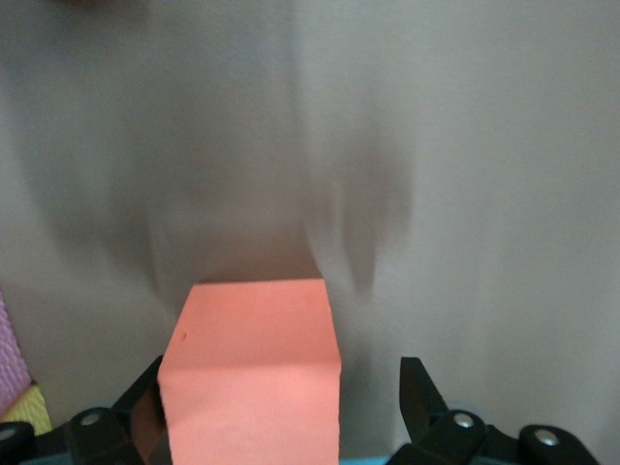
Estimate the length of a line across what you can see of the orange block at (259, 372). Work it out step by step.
Physical span ≈ 5.8 cm
Opposite edges: (159, 372), (339, 372)
Apparent span = 339 − 159 = 180 px
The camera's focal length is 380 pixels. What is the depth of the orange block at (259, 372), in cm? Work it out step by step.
Depth = focal length × physical span ÷ apparent span = 380 × 5.8 ÷ 180 = 12.2 cm
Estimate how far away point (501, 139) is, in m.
0.160
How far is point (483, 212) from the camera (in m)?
0.172
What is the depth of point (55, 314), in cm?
17.6
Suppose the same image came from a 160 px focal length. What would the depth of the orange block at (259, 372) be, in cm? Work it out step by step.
Depth = focal length × physical span ÷ apparent span = 160 × 5.8 ÷ 180 = 5.2 cm
